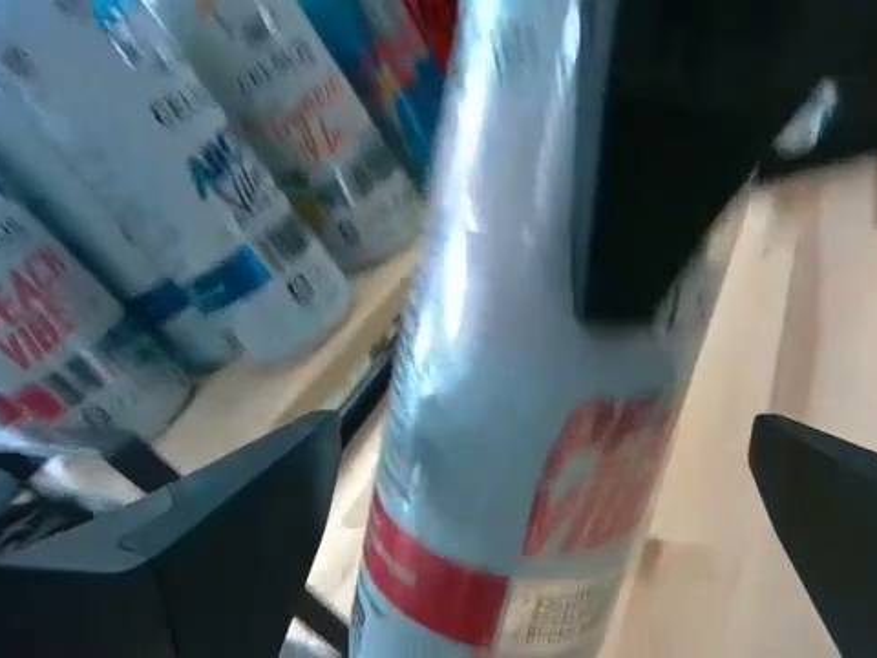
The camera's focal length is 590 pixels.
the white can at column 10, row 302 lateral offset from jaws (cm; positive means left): 19.7
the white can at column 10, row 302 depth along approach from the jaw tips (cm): 11.9
